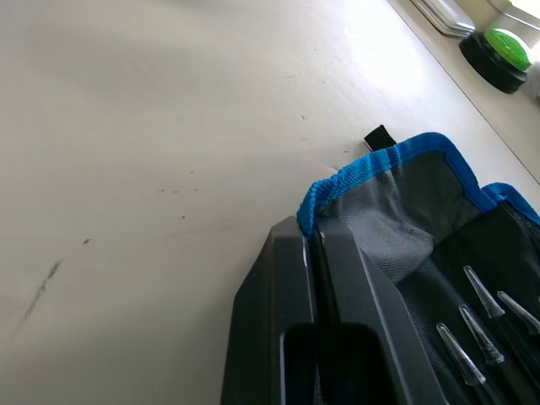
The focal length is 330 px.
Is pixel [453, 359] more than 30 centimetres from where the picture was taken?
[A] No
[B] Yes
[A]
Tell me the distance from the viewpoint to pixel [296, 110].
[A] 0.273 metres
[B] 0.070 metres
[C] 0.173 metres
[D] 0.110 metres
[C]
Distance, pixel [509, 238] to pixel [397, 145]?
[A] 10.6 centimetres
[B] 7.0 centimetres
[B]
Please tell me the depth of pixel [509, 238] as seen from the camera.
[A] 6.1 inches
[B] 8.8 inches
[A]
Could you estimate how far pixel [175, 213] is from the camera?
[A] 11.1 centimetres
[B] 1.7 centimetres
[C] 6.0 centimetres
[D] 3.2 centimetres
[A]
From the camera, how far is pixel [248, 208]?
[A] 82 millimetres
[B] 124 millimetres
[B]
